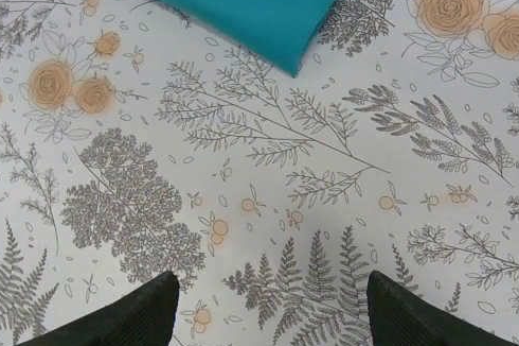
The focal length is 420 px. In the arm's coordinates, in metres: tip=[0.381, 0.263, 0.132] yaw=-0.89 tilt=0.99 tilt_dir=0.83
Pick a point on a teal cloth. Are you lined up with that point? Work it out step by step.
Teal cloth: at (270, 10)
Going straight down, the gripper lands at: (314, 276)
Offset right in the picture: about -0.022 m
Offset up in the picture: about 0.165 m
Picture right, in the arm's axes = (cos(yaw), sin(yaw)) = (cos(-0.89), sin(-0.89)) = (0.629, -0.777)
Picture up, in the arm's axes = (-sin(yaw), cos(yaw)) = (0.777, 0.629)
Move = offset right * picture right + offset up * picture up = -0.022 * (0.629, -0.777) + 0.165 * (0.777, 0.629) = (0.114, 0.121) m
Goal = tip + move = (0.381, 0.263) + (0.114, 0.121) = (0.495, 0.384) m
Length of the move = sqrt(0.114^2 + 0.121^2) = 0.166 m
Lined up (within 0.02 m)? 0.166 >= 0.02, so no
